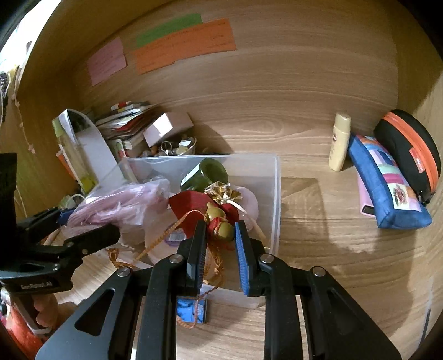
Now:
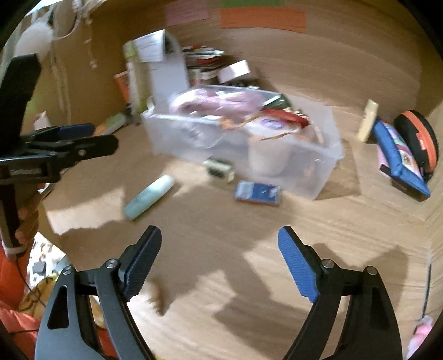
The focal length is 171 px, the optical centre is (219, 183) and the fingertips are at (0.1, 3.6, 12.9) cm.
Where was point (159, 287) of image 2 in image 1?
out of view
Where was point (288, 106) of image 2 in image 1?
[212, 182]
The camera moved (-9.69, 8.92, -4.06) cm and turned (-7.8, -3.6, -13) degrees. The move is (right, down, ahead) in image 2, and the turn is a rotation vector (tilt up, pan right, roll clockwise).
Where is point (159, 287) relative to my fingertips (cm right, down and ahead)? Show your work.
In image 1: out of view, so can't triangulate
Depth ≈ 12.7 cm
Right of the camera ≈ -5.4 cm
Down from the camera ≈ 9.4 cm
Offset = (right, down, depth) − fingertips = (-5.4, 9.4, 12.7) − (0.1, 3.6, 12.9) = (-5.5, 5.8, -0.2) cm
Is that point where the fingertips would close? no
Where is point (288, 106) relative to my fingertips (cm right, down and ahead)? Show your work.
In image 1: (212, 182)
Lens distortion: too large to triangulate
Depth ≈ 23.1 cm
Right of the camera ≈ 10.8 cm
Down from the camera ≈ -12.0 cm
Offset = (right, down, depth) − fingertips = (10.8, -12.0, 23.1) − (0.1, 3.6, 12.9) = (10.7, -15.6, 10.2) cm
Is that point where the fingertips would close? no
